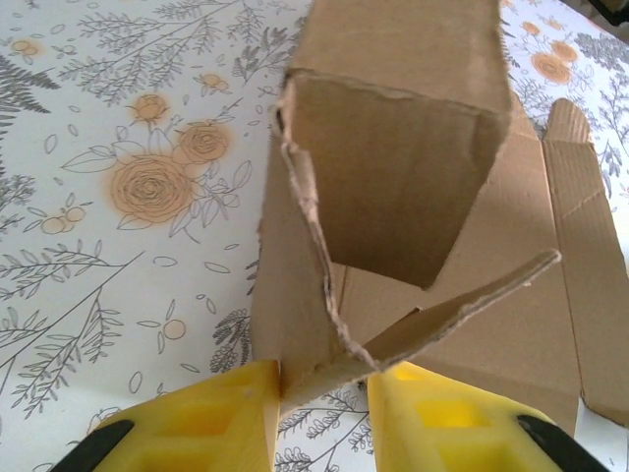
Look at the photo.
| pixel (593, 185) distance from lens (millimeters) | 279 |
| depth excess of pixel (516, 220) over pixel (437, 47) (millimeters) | 178 |
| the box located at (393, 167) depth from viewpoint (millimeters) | 70 |
